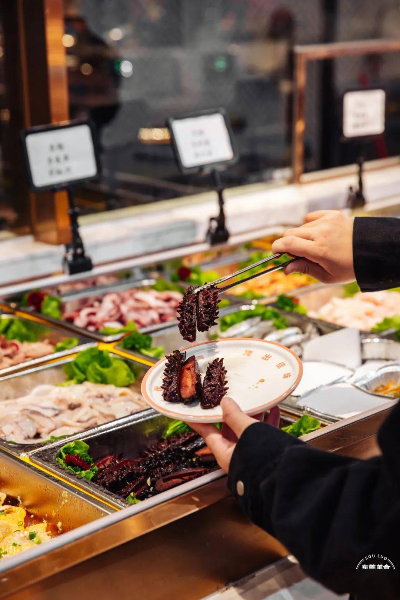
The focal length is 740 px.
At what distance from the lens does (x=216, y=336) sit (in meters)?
3.32

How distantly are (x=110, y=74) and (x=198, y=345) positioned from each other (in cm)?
302

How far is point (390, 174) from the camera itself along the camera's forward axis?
6004 millimetres

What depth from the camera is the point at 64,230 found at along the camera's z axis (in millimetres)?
4148

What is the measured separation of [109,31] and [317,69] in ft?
7.03

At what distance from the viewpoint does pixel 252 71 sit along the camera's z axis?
18.0 ft

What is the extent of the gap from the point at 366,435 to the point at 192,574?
25.4 inches

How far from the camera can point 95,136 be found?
363 centimetres

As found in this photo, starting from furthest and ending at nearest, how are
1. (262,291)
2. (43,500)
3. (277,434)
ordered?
(262,291), (43,500), (277,434)

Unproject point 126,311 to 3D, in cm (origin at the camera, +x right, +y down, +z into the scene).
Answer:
(-35, 5, 353)

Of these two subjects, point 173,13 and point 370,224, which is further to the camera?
point 173,13

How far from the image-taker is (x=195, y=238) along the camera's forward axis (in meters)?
4.52

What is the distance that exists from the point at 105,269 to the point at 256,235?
0.99 metres

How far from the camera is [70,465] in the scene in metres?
2.17

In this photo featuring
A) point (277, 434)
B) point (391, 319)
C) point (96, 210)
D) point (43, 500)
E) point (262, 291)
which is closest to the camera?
point (277, 434)

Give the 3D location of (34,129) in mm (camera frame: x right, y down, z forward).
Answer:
(-773, -796, 3455)

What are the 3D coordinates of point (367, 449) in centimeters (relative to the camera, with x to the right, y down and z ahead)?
(47, 42, 209)

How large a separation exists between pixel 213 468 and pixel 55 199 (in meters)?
2.38

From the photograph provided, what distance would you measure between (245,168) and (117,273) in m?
2.08

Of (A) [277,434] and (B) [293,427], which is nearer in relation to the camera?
(A) [277,434]

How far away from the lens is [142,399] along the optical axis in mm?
2799

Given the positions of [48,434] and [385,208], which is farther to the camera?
[385,208]

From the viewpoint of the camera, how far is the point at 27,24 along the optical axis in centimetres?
399
